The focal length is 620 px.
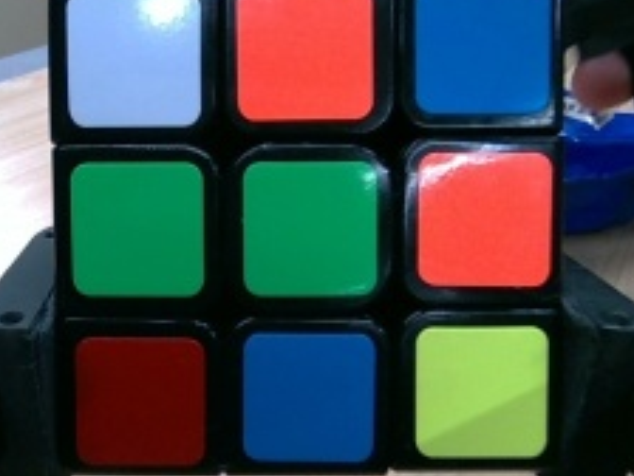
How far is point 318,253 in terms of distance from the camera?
0.077 metres

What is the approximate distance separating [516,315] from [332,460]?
0.029m

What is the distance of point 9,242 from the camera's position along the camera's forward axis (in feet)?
0.958

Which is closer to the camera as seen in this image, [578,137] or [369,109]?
[369,109]

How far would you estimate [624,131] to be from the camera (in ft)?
0.982

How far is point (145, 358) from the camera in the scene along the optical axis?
0.075 metres

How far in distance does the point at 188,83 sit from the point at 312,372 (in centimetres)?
3.9

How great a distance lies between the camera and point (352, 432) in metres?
0.079

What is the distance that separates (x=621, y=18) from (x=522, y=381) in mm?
148

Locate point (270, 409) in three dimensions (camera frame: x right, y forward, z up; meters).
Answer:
(-0.006, 0.077, -0.022)

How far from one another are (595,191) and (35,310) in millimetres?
267

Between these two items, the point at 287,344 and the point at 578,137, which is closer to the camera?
the point at 287,344

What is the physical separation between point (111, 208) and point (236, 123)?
0.018 metres

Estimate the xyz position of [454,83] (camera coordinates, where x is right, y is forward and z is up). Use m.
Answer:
(0.016, 0.078, 0.018)

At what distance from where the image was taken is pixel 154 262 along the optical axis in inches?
2.93

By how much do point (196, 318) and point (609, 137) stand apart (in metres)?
0.264

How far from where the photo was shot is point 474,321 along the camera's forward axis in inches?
3.13

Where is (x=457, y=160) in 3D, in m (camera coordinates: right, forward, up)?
(0.017, 0.078, 0.009)

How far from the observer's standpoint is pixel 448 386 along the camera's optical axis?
80 mm

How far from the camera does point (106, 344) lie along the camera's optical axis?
0.074 meters
